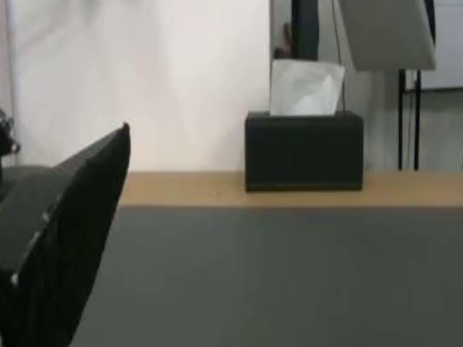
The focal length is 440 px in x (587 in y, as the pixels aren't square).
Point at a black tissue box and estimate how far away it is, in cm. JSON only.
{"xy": [294, 152], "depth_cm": 72.1}
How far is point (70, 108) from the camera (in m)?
0.885
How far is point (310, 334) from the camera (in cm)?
34.6
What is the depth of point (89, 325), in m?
0.365
